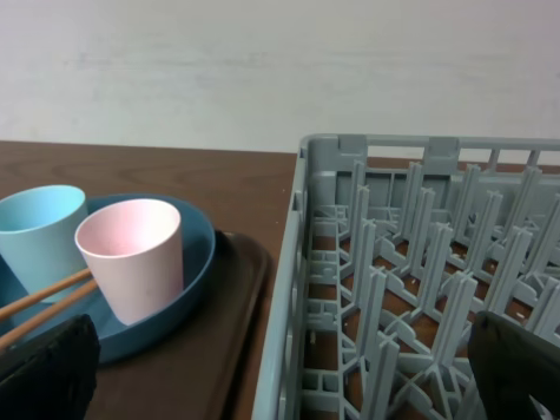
Right or left: which direction should I push the brown tray @ (169, 384) to close its gap with the photo's centre line?
right

Suppose the light blue cup @ (46, 203) gets bumped rightward in the photo. Does that move it toward the centre?
yes

Which way should the gripper move sideways to bump into the pinkish-white cup @ (127, 237), right or left, from the camera's view?
left

